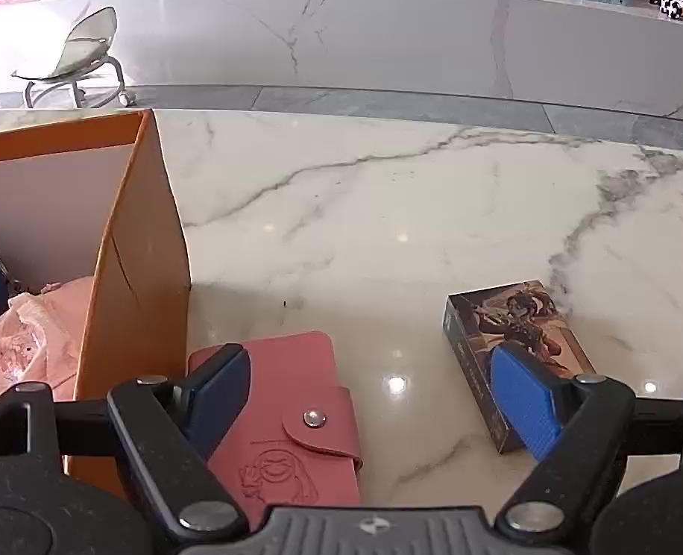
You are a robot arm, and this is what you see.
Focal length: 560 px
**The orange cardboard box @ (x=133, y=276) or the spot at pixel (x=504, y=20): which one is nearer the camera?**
Looks like the orange cardboard box @ (x=133, y=276).

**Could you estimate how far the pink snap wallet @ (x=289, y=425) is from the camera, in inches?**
Roughly 9 inches.

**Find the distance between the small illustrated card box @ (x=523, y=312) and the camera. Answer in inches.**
Somewhere near 11 inches.

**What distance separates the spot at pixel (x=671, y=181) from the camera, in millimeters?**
It's about 417 millimeters away.

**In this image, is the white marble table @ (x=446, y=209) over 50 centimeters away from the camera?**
no

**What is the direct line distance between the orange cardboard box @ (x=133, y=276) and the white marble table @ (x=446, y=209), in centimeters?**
About 24 centimeters.

